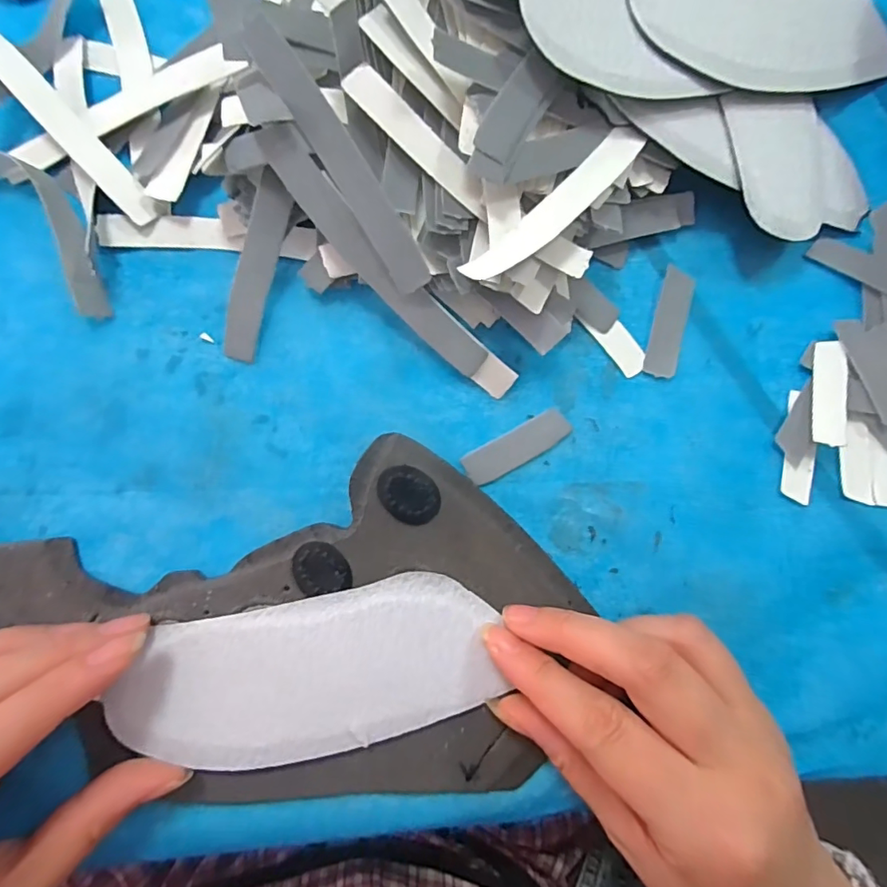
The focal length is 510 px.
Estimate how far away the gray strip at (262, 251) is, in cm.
19.3
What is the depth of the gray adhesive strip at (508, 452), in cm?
20.4
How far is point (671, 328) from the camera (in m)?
0.21
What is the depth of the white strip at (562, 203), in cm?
18.0
